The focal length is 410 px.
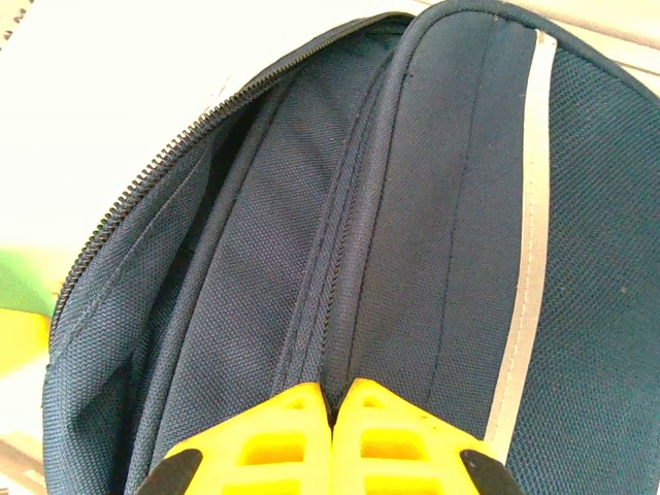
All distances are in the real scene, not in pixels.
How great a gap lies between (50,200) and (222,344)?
42.3 centimetres

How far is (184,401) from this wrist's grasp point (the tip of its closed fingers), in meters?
0.035

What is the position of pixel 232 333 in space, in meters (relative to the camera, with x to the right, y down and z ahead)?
(-0.024, 0.020, 0.101)

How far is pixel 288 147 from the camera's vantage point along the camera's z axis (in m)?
0.119

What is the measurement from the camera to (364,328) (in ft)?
0.325

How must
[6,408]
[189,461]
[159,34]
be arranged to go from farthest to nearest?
[159,34]
[6,408]
[189,461]

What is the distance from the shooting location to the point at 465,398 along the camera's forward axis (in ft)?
0.362

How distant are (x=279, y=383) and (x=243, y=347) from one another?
13mm

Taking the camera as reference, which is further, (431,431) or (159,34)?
(159,34)

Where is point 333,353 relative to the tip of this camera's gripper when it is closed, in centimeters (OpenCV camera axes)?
(0.0, -1.3, -0.5)

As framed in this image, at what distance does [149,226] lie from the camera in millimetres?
99

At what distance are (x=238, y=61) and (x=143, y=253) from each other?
14.66 inches

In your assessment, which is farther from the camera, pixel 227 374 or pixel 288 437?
pixel 227 374

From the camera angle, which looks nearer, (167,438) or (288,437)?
(288,437)

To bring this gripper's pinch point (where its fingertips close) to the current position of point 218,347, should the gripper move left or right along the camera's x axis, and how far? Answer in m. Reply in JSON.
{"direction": "left", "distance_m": 0.028}

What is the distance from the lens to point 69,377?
0.091 meters

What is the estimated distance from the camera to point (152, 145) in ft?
1.343

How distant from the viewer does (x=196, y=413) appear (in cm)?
9.5

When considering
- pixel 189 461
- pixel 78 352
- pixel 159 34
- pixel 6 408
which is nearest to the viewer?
pixel 189 461

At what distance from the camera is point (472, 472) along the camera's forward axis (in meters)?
0.057

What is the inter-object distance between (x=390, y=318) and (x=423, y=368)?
17 mm

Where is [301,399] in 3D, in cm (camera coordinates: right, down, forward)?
(-0.6, 3.0, 8.1)

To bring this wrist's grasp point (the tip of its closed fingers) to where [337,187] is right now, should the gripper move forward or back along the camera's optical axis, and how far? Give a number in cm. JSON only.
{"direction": "forward", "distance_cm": 2.0}

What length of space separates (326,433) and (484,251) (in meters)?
0.076

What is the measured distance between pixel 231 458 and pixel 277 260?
2.14 inches

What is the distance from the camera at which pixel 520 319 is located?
11.8 centimetres

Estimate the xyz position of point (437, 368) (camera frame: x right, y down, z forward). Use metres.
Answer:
(0.029, 0.031, 0.109)
